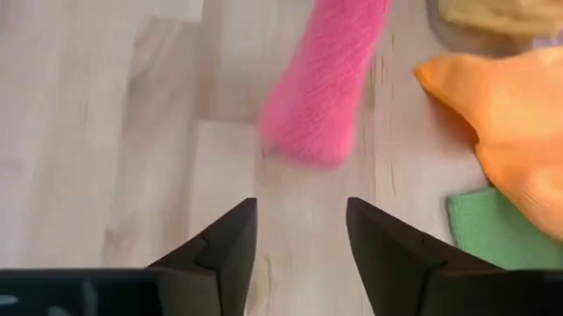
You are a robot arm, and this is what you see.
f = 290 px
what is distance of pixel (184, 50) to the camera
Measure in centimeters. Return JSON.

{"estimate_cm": 21.5}

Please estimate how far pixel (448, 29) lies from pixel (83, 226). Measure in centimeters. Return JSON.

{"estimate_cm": 32.8}

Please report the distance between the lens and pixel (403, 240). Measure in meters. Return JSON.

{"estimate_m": 0.071}

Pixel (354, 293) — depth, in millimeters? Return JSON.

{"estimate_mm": 200}

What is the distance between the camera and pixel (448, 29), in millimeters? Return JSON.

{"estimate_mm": 254}

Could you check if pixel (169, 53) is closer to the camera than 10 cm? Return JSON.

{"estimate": false}

